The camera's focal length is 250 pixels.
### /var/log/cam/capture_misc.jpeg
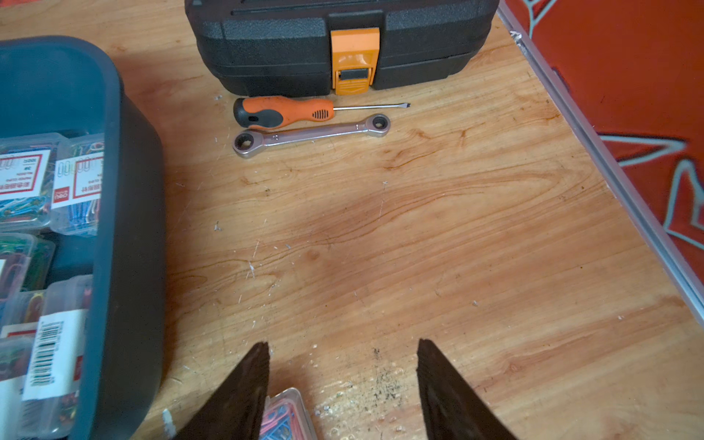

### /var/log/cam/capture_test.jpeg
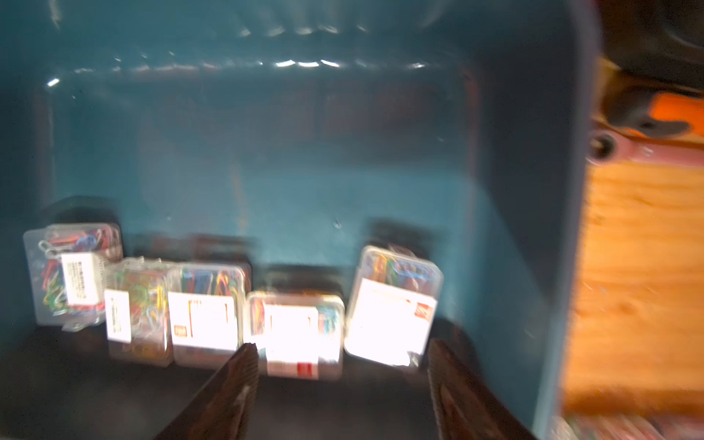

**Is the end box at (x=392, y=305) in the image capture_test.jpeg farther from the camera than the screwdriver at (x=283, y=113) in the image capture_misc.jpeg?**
No.

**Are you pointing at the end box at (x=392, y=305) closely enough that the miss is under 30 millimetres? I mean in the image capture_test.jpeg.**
No.

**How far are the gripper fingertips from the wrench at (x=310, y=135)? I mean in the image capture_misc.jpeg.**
174 millimetres.

